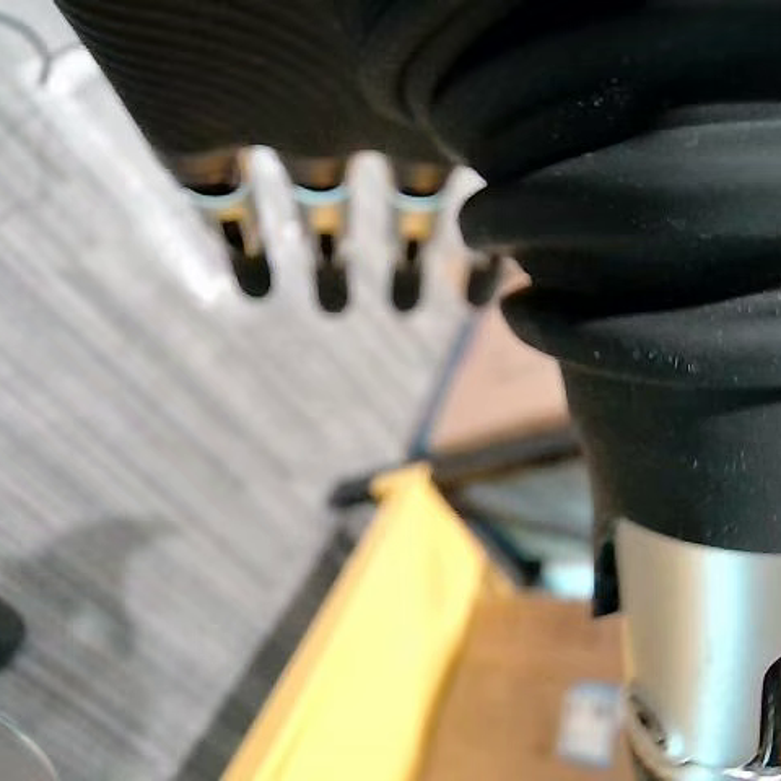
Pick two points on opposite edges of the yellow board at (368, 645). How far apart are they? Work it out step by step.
True span ~ 15.3 cm
Opposite edges: (316, 619), (442, 684)
Span in pixels = sqrt((442 - 316)**2 + (684 - 619)**2) = 142 px
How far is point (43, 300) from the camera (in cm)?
57.7
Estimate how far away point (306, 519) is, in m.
0.729
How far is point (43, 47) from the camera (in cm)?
65.6
